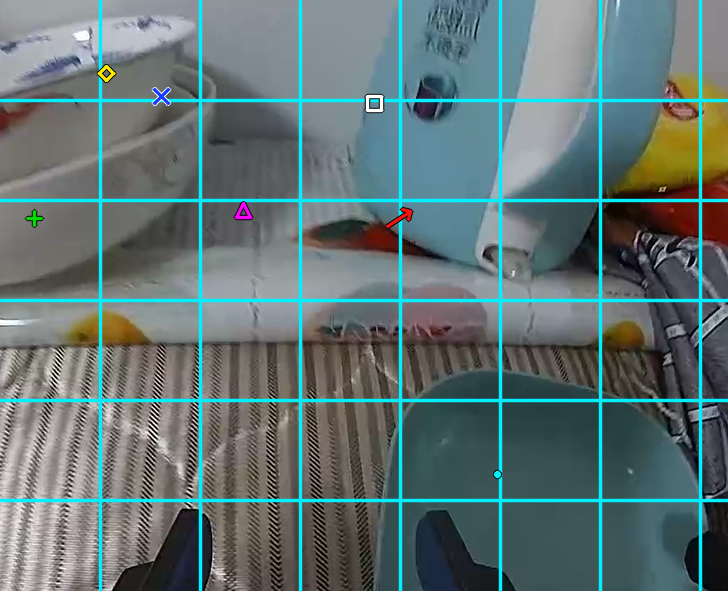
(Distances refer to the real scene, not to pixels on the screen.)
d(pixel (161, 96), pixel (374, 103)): 11 cm
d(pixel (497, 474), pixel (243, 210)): 20 cm
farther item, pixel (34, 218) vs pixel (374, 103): pixel (374, 103)
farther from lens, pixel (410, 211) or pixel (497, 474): pixel (410, 211)
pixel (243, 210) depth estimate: 28 cm
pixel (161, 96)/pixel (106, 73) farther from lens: pixel (161, 96)
